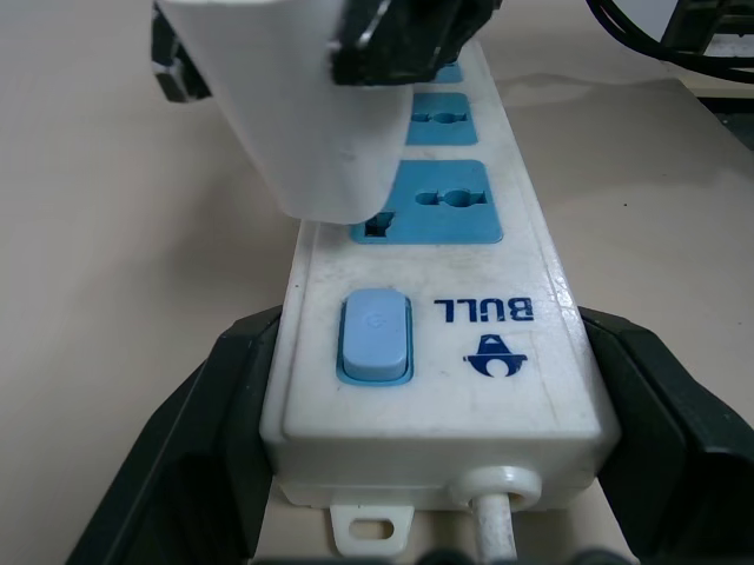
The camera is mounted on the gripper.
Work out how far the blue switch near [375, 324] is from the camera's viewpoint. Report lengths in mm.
81 mm.
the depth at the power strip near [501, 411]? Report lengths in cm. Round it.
Somewhere near 7 cm.
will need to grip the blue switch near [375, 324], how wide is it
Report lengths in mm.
Somewhere near 12 mm.
